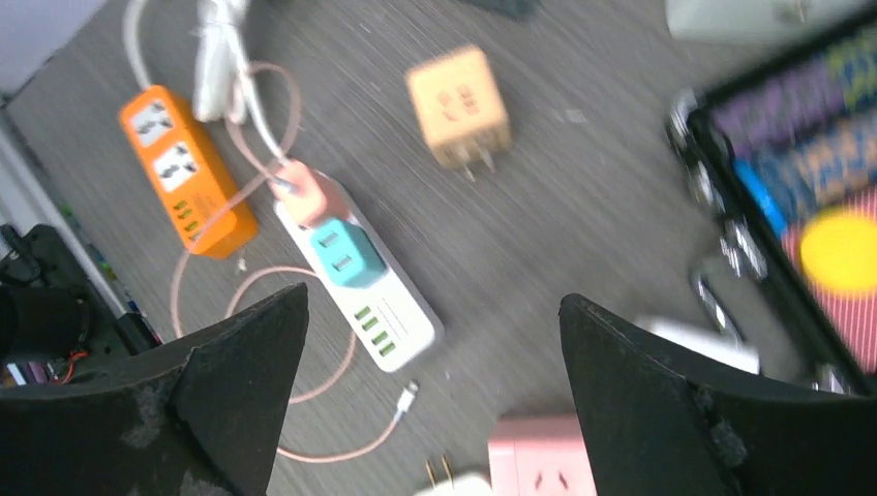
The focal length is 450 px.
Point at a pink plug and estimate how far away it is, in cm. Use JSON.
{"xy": [540, 465], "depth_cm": 25.6}
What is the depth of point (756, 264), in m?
0.267
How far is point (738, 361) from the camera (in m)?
0.244
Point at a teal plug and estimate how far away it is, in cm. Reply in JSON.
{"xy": [345, 250], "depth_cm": 27.9}
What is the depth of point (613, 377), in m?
0.102
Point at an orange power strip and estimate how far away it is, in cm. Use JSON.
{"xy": [192, 183], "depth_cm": 36.3}
